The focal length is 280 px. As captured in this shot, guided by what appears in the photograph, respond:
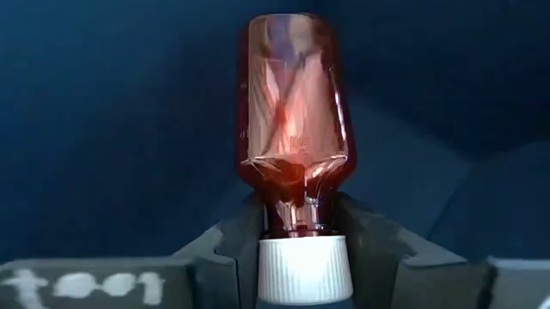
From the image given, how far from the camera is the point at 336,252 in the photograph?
3.16 inches

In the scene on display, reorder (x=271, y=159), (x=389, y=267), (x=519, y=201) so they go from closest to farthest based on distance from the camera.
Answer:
(x=389, y=267) < (x=271, y=159) < (x=519, y=201)

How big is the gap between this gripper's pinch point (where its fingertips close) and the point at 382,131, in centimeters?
20.5

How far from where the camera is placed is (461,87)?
219 mm

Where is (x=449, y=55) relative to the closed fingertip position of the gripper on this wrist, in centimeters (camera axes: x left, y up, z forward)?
(-11.6, 9.4, 9.3)

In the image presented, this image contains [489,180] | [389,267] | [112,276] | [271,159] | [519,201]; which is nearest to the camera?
[112,276]

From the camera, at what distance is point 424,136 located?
27.2cm

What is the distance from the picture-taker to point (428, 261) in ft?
0.188

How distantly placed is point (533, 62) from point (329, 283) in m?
0.204

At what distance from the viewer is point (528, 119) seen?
0.692ft

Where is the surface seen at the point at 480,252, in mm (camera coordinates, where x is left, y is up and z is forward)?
(-153, -72, 207)

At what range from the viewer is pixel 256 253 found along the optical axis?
0.083 meters

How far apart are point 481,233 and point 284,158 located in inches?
8.35

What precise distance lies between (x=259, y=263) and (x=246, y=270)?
0.057 ft

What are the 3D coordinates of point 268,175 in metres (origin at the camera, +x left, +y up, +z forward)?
(0.003, -0.006, 0.088)

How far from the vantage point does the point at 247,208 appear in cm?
8.9

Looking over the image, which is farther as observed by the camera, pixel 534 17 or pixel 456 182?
pixel 456 182

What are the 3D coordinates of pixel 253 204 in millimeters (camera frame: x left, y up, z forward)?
(8, -16, 92)

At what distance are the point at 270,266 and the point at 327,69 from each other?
68 mm

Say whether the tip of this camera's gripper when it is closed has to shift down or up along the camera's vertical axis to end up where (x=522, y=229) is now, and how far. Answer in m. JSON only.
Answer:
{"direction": "down", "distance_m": 0.031}

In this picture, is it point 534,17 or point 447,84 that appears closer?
point 534,17

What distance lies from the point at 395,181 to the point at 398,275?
8.78 inches

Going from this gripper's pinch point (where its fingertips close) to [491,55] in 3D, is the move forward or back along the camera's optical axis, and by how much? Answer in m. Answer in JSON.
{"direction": "forward", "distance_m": 0.077}

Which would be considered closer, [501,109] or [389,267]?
[389,267]

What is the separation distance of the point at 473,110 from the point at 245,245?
24.5cm

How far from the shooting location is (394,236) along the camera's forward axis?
70 mm

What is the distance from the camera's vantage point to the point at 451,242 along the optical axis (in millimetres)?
233
